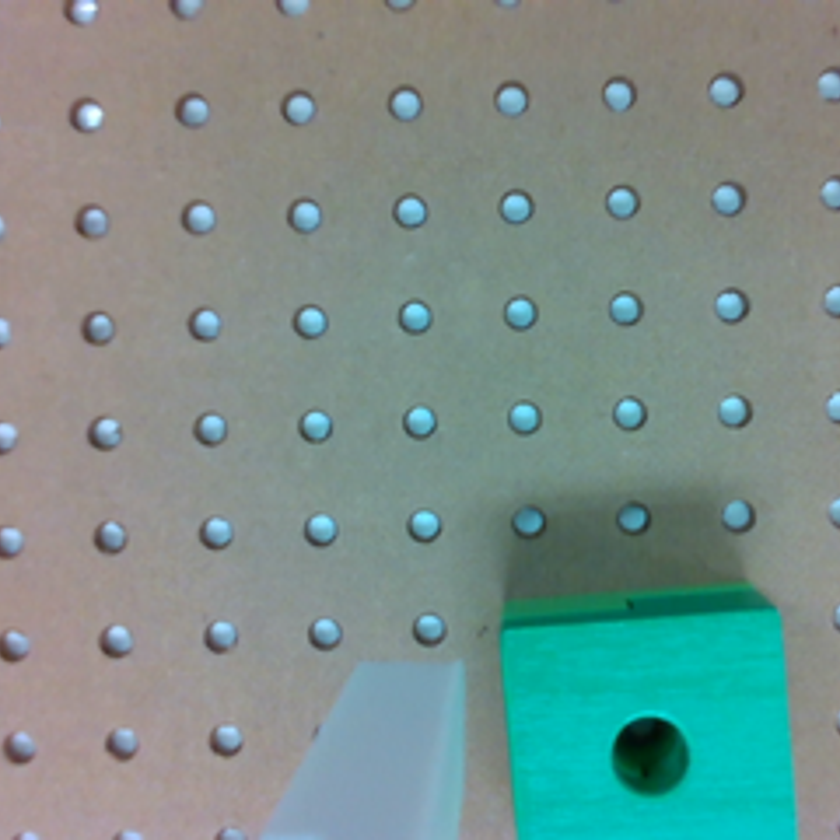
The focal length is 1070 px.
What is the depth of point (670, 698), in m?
0.225
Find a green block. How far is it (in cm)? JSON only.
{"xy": [656, 743], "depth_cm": 24.7}
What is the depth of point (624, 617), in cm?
22.9
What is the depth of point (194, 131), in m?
0.256
